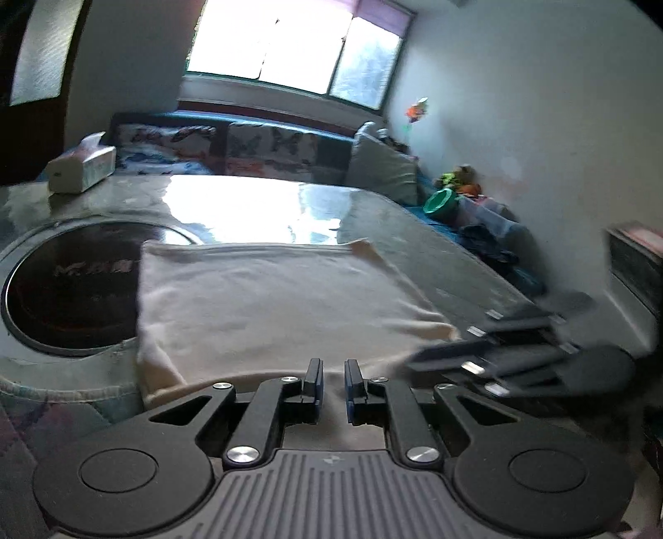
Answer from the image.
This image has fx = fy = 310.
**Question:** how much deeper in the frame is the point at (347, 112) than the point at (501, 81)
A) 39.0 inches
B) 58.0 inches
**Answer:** A) 39.0 inches

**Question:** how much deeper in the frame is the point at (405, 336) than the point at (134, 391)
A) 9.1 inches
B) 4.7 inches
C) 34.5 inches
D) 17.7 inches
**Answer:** B) 4.7 inches

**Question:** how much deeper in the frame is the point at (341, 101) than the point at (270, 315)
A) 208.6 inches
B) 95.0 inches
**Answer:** B) 95.0 inches

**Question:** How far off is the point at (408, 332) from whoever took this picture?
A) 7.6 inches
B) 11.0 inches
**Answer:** B) 11.0 inches

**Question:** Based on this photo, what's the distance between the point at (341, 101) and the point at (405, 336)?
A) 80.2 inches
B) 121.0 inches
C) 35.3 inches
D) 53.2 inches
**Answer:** B) 121.0 inches

